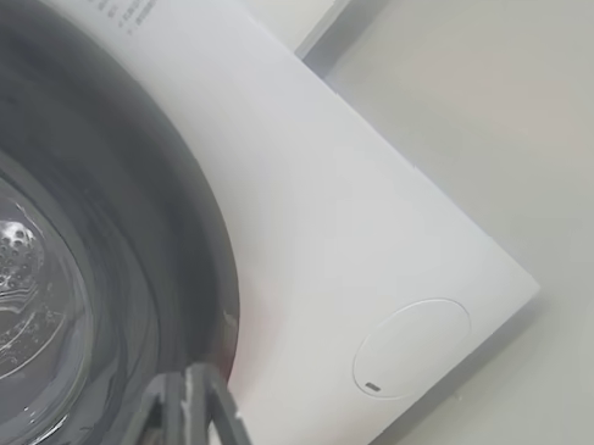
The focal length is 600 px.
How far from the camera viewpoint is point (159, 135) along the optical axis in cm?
32.9

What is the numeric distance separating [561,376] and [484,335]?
2.61 inches

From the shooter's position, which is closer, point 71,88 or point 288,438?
point 71,88

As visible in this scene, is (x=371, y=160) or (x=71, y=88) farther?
(x=371, y=160)

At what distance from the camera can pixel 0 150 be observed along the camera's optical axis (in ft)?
1.023

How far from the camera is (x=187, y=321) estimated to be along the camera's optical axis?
0.385m

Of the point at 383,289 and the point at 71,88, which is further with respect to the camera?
the point at 383,289

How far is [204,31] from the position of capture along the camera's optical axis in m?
0.350

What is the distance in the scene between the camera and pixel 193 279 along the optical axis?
14.54 inches

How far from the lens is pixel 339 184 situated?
16.61 inches

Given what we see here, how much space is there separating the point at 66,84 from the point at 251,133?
12.1cm

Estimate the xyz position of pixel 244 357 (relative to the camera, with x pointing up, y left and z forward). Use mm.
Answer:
(-104, 40, 460)

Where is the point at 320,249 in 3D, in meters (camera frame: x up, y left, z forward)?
(-0.019, -0.015, 0.440)

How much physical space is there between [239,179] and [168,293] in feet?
0.279

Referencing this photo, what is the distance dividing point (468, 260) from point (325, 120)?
0.569 feet

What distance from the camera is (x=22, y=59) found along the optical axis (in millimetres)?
287

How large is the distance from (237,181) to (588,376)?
1.066ft

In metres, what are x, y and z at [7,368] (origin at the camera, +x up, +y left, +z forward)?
(-0.108, 0.220, 0.420)

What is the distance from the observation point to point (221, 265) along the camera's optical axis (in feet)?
1.232

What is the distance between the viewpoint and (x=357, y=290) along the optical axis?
0.469m

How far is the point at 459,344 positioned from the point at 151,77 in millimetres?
341
